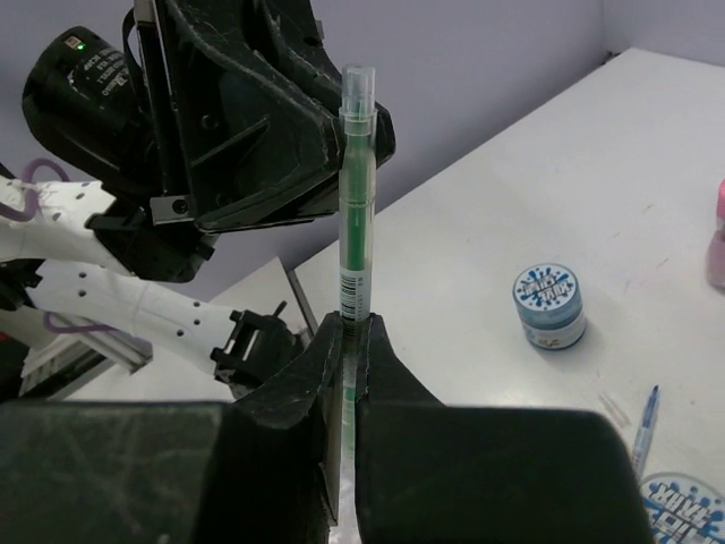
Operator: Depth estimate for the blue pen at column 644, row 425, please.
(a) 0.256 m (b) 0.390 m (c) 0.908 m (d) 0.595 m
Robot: (b)
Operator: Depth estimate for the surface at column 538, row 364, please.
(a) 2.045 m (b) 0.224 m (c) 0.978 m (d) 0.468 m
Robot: (d)
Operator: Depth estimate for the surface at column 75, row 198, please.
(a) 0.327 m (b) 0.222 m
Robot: (a)
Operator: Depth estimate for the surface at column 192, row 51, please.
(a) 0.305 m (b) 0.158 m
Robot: (b)
